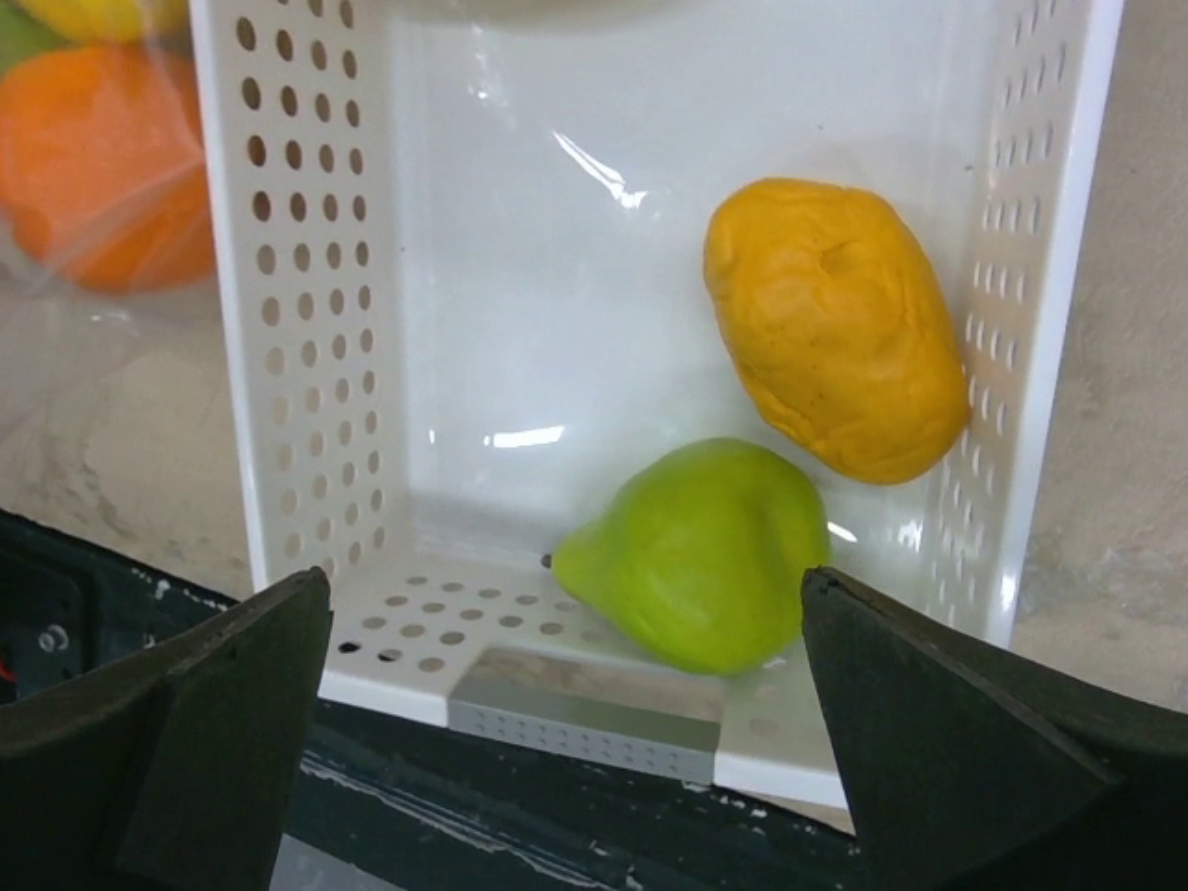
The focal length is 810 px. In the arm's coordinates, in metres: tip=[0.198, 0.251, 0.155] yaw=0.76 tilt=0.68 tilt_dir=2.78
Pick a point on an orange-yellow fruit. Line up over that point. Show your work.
Orange-yellow fruit: at (99, 186)
Going straight down, the gripper lands at: (667, 492)
Gap right in the picture: about -0.156 m
Gap up in the picture: about 0.083 m
Picture right, in the arm's axes = (cos(yaw), sin(yaw)) = (cos(0.76), sin(0.76)) = (0.725, 0.689)
Picture up, in the arm's axes = (-sin(yaw), cos(yaw)) = (-0.689, 0.725)
Move = gap right * picture right + gap up * picture up = -0.156 * (0.725, 0.689) + 0.083 * (-0.689, 0.725) = (-0.170, -0.047) m
New position = tip + move = (0.198, 0.251) + (-0.170, -0.047) = (0.028, 0.204) m
Length of the move = sqrt((-0.170)^2 + (-0.047)^2) = 0.176 m
Lined up to begin with (within 0.02 m)? 0.176 >= 0.02, so no
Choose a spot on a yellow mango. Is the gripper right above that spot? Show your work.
Yellow mango: at (836, 329)
Going straight down, the gripper lands at: (667, 492)
Gap right in the picture: about 0.042 m
Gap up in the picture: about 0.046 m
Picture right, in the arm's axes = (cos(yaw), sin(yaw)) = (cos(0.76), sin(0.76)) = (0.725, 0.689)
Picture up, in the arm's axes = (-sin(yaw), cos(yaw)) = (-0.689, 0.725)
Move = gap right * picture right + gap up * picture up = 0.042 * (0.725, 0.689) + 0.046 * (-0.689, 0.725) = (-0.001, 0.062) m
New position = tip + move = (0.198, 0.251) + (-0.001, 0.062) = (0.197, 0.313) m
Length of the move = sqrt((-0.001)^2 + 0.062^2) = 0.062 m
Lined up (within 0.02 m)? 0.062 >= 0.02, so no
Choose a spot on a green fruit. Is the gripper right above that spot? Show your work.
Green fruit: at (706, 542)
Going straight down, the gripper lands at: (667, 492)
Gap right in the picture: about 0.012 m
Gap up in the picture: about -0.012 m
Picture right, in the arm's axes = (cos(yaw), sin(yaw)) = (cos(0.76), sin(0.76)) = (0.725, 0.689)
Picture up, in the arm's axes = (-sin(yaw), cos(yaw)) = (-0.689, 0.725)
Move = gap right * picture right + gap up * picture up = 0.012 * (0.725, 0.689) + (-0.012) * (-0.689, 0.725) = (0.017, 0.000) m
New position = tip + move = (0.198, 0.251) + (0.017, 0.000) = (0.215, 0.251) m
Length of the move = sqrt(0.017^2 + 0.000^2) = 0.017 m
Lined up (within 0.02 m)? 0.017 < 0.02, so yes
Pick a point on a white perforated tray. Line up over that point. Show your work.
White perforated tray: at (481, 153)
Going straight down, the gripper lands at: (667, 492)
Gap right in the picture: about -0.078 m
Gap up in the picture: about 0.101 m
Picture right, in the arm's axes = (cos(yaw), sin(yaw)) = (cos(0.76), sin(0.76)) = (0.725, 0.689)
Picture up, in the arm's axes = (-sin(yaw), cos(yaw)) = (-0.689, 0.725)
Move = gap right * picture right + gap up * picture up = -0.078 * (0.725, 0.689) + 0.101 * (-0.689, 0.725) = (-0.126, 0.019) m
New position = tip + move = (0.198, 0.251) + (-0.126, 0.019) = (0.072, 0.270) m
Length of the move = sqrt((-0.126)^2 + 0.019^2) = 0.127 m
Lined up to begin with (within 0.02 m)? 0.127 >= 0.02, so no
